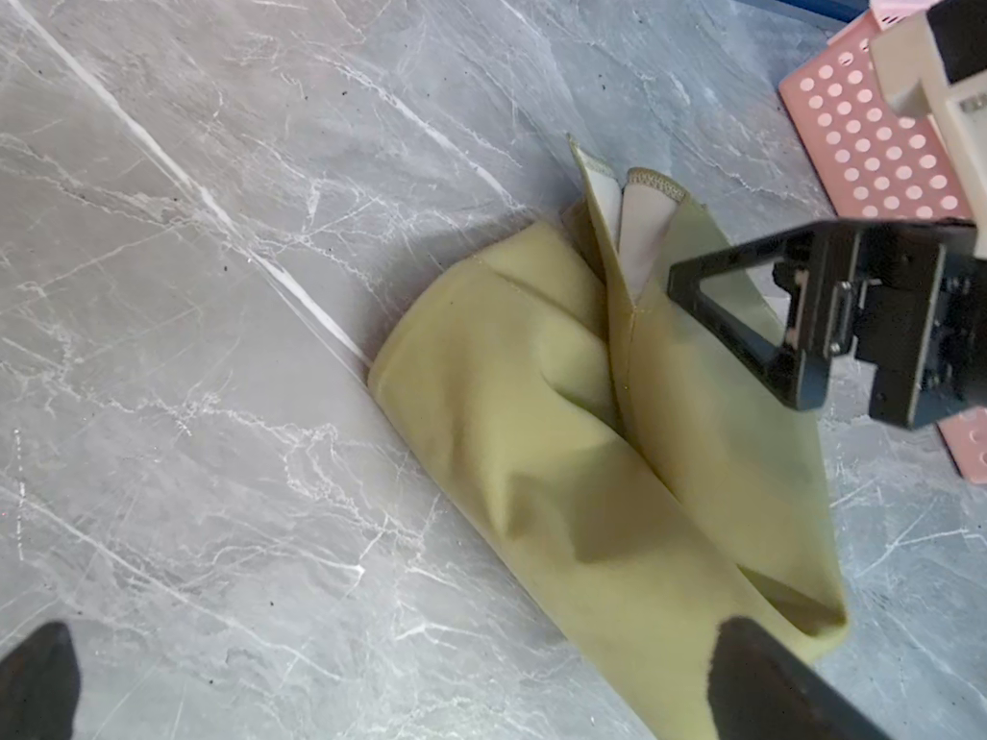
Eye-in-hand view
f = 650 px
<question>You're trying to reach the cloth at column 625, row 461. Move left or right?
A) right
B) left</question>
<answer>A</answer>
<question>how far do the fingers have to go forward to get to the cloth at column 625, row 461
A) 21.3 inches
B) 11.5 inches
C) 3.3 inches
D) 6.2 inches</question>
<answer>D</answer>
